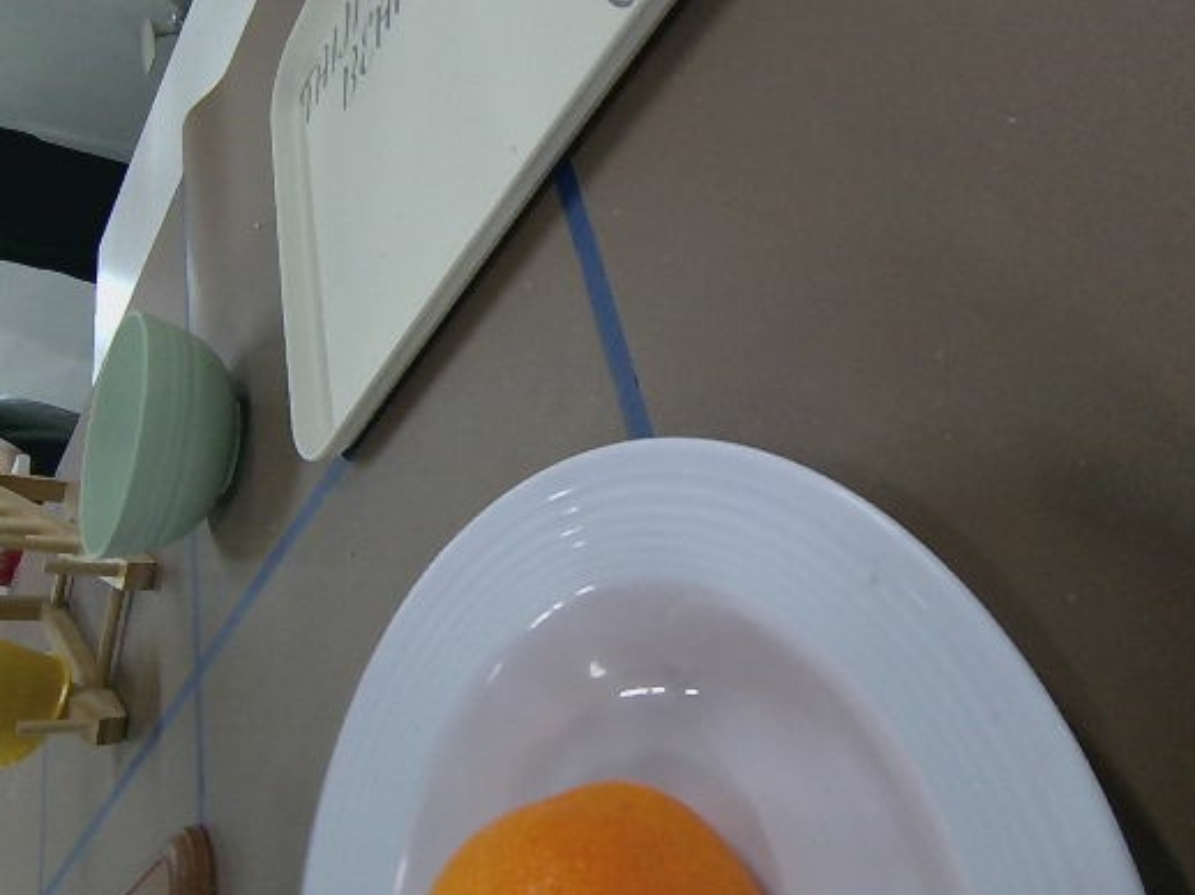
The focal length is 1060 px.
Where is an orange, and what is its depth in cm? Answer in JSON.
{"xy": [596, 873], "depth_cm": 19.9}
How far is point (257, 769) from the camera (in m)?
0.493
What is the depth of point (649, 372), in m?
0.301
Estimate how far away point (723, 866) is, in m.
0.211
